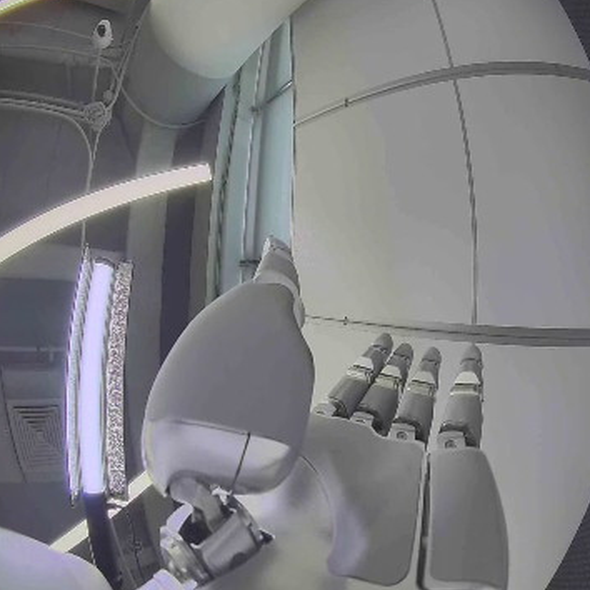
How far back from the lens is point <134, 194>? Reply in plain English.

The depth at point <134, 194> is 104.8 centimeters.

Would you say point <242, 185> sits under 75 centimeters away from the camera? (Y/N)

N

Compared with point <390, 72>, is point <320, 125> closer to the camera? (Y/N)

N

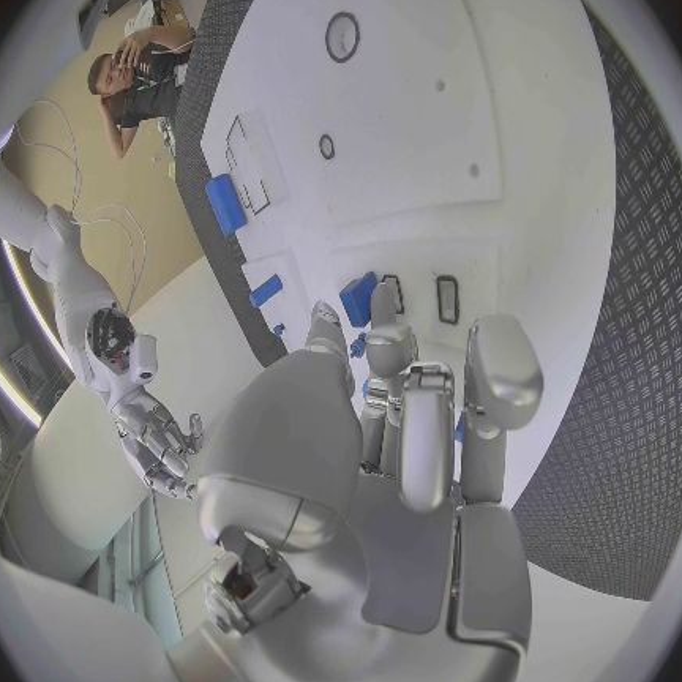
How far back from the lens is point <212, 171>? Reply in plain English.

The depth at point <212, 171> is 23.9 centimeters.

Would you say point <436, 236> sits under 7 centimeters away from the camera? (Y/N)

N

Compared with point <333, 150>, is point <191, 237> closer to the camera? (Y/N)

N

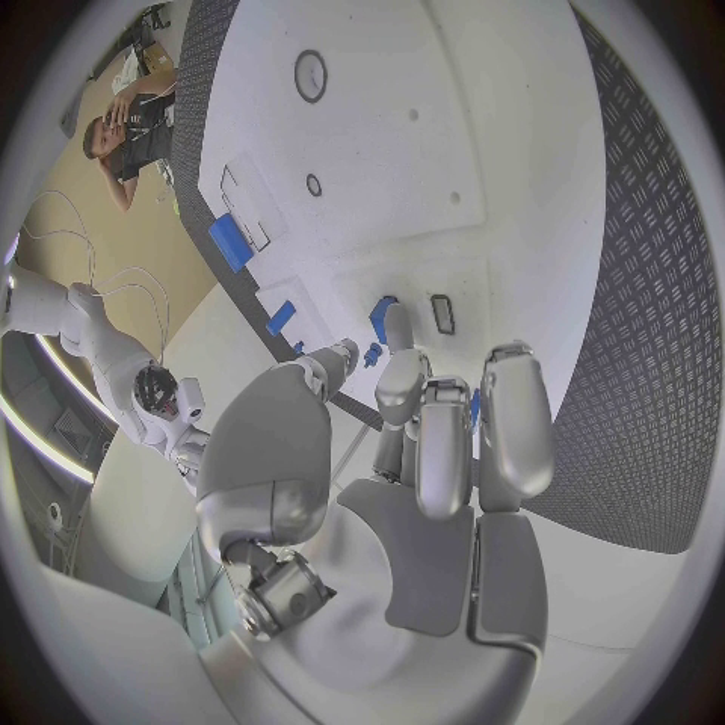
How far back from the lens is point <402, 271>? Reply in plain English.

The depth at point <402, 271> is 11.1 centimeters.

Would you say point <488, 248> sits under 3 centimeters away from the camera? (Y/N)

N

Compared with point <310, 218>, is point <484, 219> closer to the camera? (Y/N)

Y

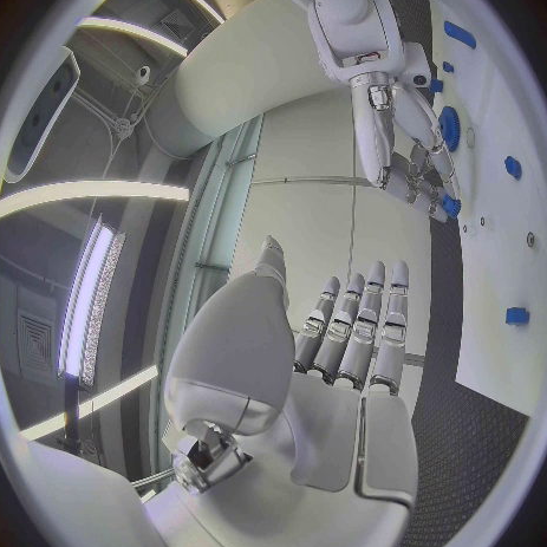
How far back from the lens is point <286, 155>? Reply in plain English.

The depth at point <286, 155> is 110.2 centimeters.

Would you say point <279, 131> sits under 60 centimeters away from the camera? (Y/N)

N

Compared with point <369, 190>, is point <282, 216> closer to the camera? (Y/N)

N

